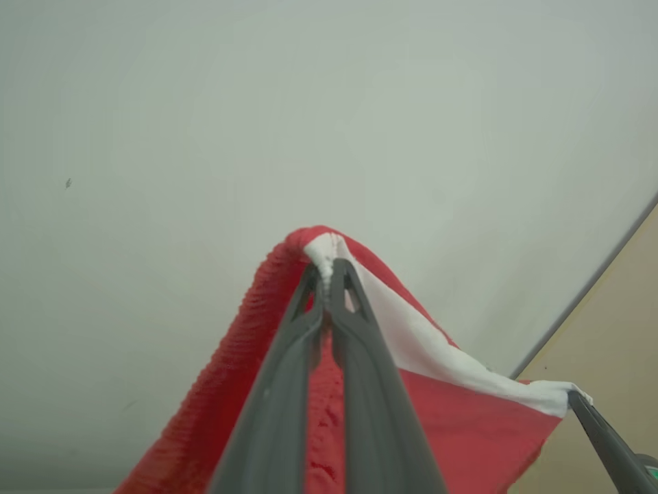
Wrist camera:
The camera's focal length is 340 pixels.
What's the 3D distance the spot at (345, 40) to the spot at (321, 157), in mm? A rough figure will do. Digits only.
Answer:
133
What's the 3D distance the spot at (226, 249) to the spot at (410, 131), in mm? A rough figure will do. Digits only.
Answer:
311
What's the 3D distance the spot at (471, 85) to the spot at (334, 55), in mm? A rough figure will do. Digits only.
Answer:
244
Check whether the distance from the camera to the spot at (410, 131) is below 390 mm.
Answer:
Nope.
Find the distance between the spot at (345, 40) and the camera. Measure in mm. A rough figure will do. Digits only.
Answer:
388
